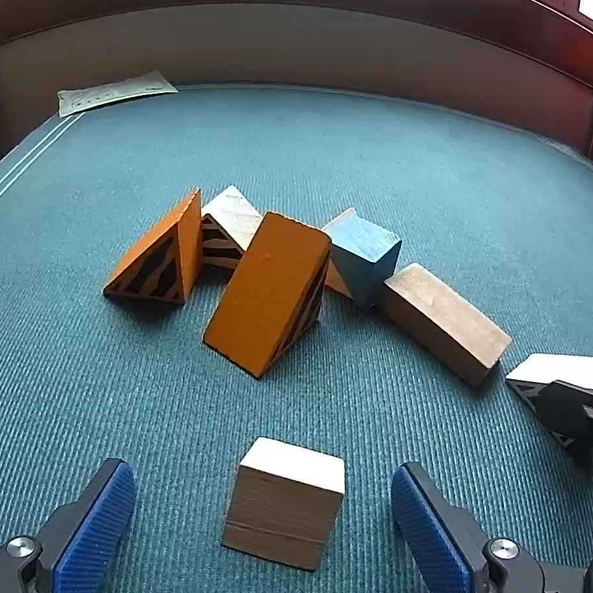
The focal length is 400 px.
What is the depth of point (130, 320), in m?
0.17
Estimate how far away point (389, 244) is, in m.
0.17
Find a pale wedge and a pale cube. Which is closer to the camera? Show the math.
Pale wedge: pixel (230, 221), depth ~ 17.8 cm
Pale cube: pixel (283, 502), depth ~ 10.5 cm
Compare the depths: 10.5 < 17.8
Closer to the camera: pale cube
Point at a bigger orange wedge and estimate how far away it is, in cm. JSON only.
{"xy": [267, 293], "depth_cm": 14.9}
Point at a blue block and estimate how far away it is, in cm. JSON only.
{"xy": [365, 257], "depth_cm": 15.7}
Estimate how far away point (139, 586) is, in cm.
10.1
